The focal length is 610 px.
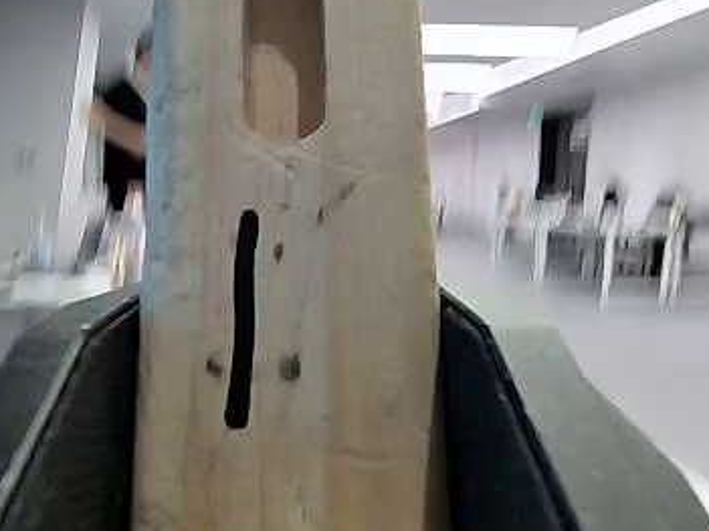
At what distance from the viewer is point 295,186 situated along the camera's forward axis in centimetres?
8.1

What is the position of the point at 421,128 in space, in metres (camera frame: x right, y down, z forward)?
(0.009, -0.019, 0.085)

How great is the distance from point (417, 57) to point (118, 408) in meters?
0.06

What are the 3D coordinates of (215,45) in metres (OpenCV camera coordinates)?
(-0.019, -0.031, 0.083)

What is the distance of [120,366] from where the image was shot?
0.07m

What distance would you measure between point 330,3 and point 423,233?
3.5 cm

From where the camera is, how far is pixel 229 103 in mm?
82

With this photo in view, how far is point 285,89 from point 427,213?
0.03 meters

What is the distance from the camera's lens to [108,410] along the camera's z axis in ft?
0.23

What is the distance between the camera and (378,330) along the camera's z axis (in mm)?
79

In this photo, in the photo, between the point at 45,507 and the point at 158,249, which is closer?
the point at 45,507

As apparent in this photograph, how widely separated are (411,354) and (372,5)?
4.8cm

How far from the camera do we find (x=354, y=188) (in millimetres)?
82

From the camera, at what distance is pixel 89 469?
6.6cm

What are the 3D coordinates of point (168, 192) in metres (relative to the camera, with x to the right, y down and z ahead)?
(-0.025, -0.010, 0.080)

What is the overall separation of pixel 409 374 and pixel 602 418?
0.02m

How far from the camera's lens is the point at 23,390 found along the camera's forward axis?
0.204 ft

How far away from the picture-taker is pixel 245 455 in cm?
7.6

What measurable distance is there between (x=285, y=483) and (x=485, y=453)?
0.02m

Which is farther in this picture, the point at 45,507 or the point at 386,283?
the point at 386,283

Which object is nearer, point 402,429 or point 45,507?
point 45,507
